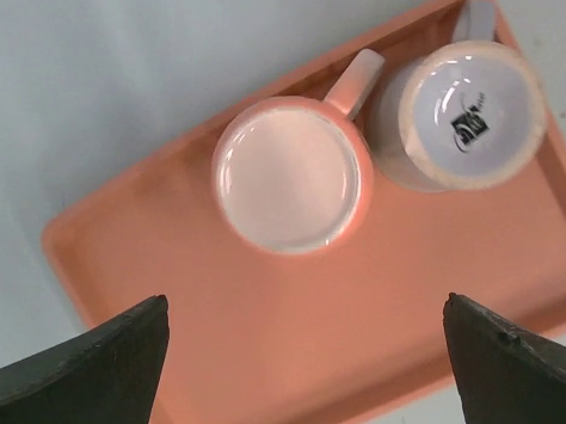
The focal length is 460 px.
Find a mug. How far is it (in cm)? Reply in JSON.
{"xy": [293, 170], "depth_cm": 22.5}
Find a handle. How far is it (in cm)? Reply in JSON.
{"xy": [351, 88], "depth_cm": 23.7}
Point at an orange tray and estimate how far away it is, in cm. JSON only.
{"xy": [290, 351], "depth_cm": 33.8}
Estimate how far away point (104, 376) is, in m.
0.103
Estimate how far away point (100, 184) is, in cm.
34.3
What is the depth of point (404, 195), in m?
0.312
